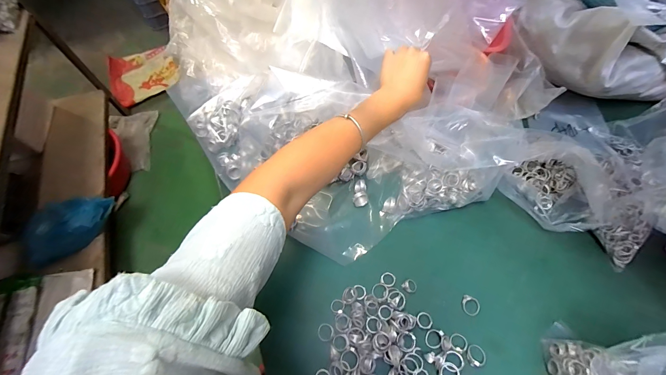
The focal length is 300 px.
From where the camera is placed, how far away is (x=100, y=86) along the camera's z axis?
1.32 metres

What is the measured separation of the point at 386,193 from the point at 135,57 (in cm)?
184.1

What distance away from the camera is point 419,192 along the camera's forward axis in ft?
1.60

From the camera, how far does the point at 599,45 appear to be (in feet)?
1.84

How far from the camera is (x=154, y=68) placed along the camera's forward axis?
65.27 inches

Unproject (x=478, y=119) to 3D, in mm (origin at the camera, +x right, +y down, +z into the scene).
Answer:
(218, -102, 448)

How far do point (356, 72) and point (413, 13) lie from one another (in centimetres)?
14.8

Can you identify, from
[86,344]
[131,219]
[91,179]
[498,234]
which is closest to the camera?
[86,344]

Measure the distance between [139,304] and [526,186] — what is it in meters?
0.56

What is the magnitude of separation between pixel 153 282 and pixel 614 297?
2.034 ft

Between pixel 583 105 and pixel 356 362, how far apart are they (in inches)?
26.78

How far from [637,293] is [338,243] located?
1.526 feet

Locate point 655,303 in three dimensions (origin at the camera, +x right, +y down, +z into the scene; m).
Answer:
(0.486, 0.175, 0.451)

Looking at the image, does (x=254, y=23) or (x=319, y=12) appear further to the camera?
(x=254, y=23)

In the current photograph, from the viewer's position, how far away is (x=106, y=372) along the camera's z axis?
150mm

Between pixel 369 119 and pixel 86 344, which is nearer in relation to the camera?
pixel 86 344

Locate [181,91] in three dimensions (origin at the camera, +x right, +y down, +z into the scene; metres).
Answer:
(-0.316, -0.200, 0.624)

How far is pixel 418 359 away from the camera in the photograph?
0.41m

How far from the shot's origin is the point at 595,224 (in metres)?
0.46

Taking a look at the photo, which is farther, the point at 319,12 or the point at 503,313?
the point at 319,12

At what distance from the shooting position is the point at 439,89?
0.53 metres

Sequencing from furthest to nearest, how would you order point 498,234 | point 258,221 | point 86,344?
point 498,234 > point 258,221 > point 86,344

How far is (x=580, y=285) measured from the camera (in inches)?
18.46
